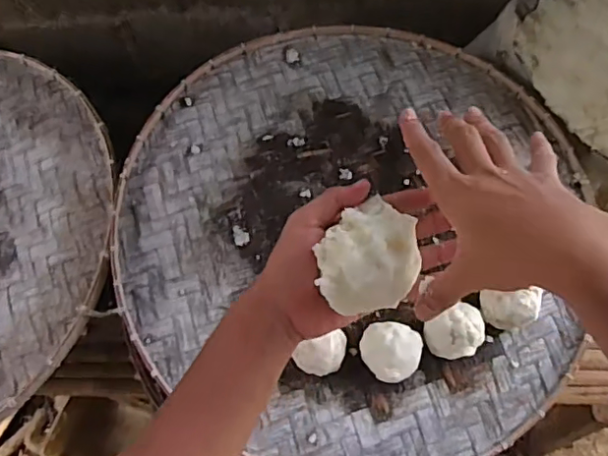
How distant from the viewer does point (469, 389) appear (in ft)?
2.52

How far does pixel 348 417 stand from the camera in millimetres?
756

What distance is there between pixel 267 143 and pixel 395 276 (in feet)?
1.73

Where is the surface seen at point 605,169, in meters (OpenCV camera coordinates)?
(0.499, -0.097, 0.930)

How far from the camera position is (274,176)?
868 millimetres

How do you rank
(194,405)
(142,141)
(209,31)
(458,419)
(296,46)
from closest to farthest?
(194,405)
(458,419)
(142,141)
(296,46)
(209,31)

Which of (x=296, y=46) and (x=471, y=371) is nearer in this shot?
(x=471, y=371)

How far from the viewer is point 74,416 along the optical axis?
1.32m

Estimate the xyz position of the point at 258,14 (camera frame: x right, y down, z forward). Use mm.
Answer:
(-86, -404, 1062)

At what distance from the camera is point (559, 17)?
0.90m

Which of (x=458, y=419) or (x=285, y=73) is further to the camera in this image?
(x=285, y=73)

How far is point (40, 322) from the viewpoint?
2.590 ft

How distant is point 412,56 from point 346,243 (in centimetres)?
65.8

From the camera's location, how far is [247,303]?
43.1 cm

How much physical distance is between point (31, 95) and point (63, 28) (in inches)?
7.90

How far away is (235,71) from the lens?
94.2 cm

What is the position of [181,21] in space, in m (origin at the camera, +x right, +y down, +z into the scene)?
(-0.242, -0.410, 1.114)

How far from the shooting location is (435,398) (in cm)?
76.1

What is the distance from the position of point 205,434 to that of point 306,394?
39.1 cm

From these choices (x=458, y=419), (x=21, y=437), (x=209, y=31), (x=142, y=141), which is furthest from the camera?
(x=21, y=437)

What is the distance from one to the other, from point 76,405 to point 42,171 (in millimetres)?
680

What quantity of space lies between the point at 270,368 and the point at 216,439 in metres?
0.06

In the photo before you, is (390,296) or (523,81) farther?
(523,81)
